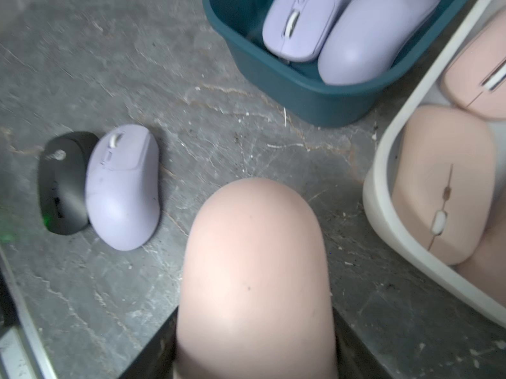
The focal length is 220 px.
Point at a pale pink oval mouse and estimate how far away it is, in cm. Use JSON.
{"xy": [254, 266], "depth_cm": 7.0}
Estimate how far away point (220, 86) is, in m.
0.219
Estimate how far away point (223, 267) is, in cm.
7.1
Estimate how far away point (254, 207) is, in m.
0.080
